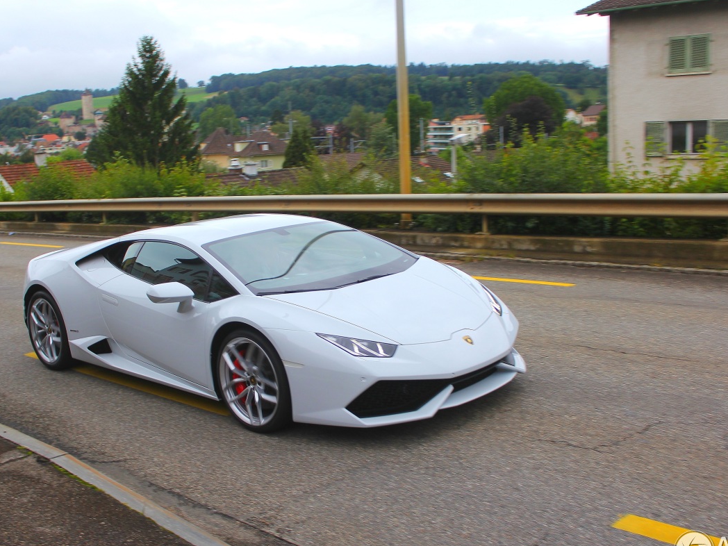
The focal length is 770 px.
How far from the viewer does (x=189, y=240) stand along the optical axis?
5.71 metres

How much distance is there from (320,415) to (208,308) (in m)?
1.17

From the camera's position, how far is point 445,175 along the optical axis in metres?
12.8

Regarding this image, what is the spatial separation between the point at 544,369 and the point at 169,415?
280 centimetres

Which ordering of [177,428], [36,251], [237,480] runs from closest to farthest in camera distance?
[237,480] → [177,428] → [36,251]

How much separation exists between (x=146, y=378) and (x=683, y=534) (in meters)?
3.88

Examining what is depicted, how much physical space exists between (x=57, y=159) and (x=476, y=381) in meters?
21.7

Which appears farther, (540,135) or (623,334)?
(540,135)

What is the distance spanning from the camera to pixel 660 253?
990 cm

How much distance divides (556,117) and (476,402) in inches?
2403

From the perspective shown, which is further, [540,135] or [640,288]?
[540,135]

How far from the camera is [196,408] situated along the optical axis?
18.3ft

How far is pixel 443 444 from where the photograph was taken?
4.55 meters

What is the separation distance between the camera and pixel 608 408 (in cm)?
498

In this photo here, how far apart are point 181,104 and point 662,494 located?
62031 millimetres

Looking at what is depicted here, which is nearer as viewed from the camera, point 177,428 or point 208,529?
point 208,529

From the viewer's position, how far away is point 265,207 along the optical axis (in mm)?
14626

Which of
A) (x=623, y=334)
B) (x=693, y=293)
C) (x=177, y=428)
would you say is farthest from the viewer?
(x=693, y=293)

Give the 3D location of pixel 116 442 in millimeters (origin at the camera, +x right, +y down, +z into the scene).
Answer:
(-1635, 1121, 5025)

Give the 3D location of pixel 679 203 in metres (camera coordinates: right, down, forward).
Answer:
(3.83, -0.85, 9.57)

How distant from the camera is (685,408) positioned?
4.90 meters

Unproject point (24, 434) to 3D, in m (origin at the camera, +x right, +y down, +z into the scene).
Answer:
(-2.27, 1.08, 5.07)

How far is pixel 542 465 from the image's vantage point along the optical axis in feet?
13.7
